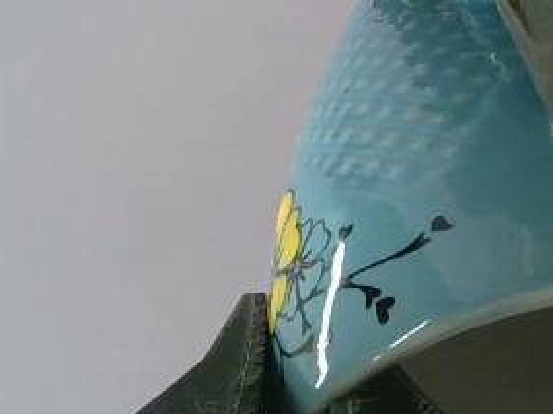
> The point at column 345, row 144 — depth?
Depth: 0.122 m.
> What's the camera's distance to the point at column 400, row 207?
Somewhere near 0.105 m.
> Work out how far the point at column 246, row 413 is from the camera's viewpoint.
It's about 0.091 m away.
> How far is the point at column 388, row 282 from me, looking through this camera?
Roughly 0.099 m from the viewpoint.
> At what distance from the camera does the point at column 429, row 14 appear?
That's 0.136 m.
> What's the depth of the point at column 119, row 358 in this frame?
That's 0.681 m.
> From the point at column 388, row 282, how far is the point at column 454, row 49?
It comes to 0.047 m.
